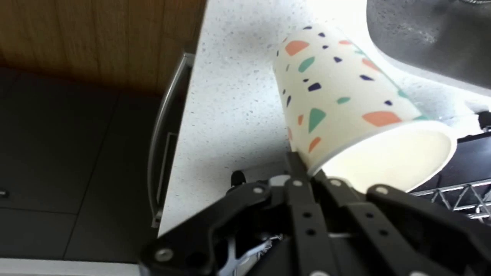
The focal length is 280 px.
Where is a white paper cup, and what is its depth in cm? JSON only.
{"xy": [363, 137], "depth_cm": 12.2}
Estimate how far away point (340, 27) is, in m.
0.228
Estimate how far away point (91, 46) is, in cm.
117.7
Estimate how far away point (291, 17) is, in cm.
21.9
